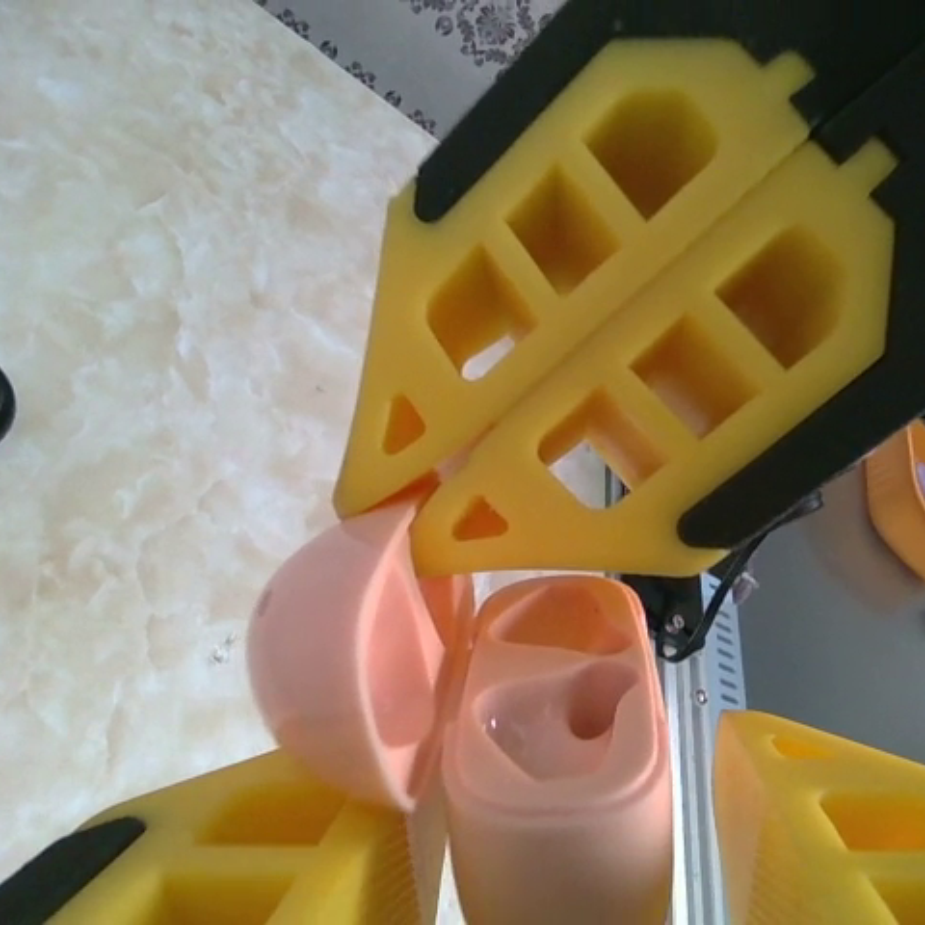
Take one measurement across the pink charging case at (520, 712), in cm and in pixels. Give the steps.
Real size ≈ 3.7 cm
Endpoints: (260, 709), (663, 714)
Size in pixels = sqrt((663 - 260)^2 + (714 - 709)^2) = 403 px
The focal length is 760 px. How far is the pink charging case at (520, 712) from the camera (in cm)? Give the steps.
Distance from the camera = focal length * real size / size in pixels = 760 * 3.7 / 403 = 7.0 cm
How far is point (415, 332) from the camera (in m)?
0.081
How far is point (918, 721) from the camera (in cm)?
69.4
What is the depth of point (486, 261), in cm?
8.0
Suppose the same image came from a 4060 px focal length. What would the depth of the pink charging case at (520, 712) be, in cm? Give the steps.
Distance from the camera = focal length * real size / size in pixels = 4060 * 3.7 / 403 = 37.3 cm
